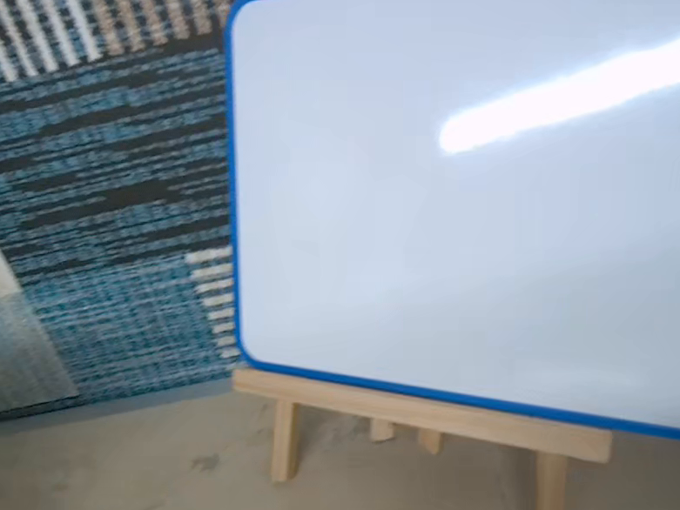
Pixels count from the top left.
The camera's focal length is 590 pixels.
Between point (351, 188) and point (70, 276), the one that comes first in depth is point (351, 188).
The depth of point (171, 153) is forty-four centimetres.
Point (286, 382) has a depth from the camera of thirty-seven centimetres.
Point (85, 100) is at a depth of forty-two centimetres.
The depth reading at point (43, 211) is forty-five centimetres.
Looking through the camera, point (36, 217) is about forty-five centimetres away.
